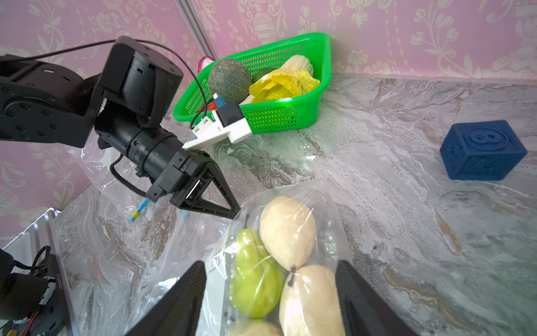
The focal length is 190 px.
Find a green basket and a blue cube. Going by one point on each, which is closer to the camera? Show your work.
Green basket: pixel (288, 113), depth ≈ 38.0 cm
Blue cube: pixel (482, 149), depth ≈ 23.1 cm
Compare the depths: 23.1 < 38.0
Closer to the camera: blue cube
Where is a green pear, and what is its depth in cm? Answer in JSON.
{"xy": [258, 278], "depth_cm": 20.9}
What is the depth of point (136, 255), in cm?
36.4
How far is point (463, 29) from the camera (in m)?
0.341
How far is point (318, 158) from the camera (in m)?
0.365
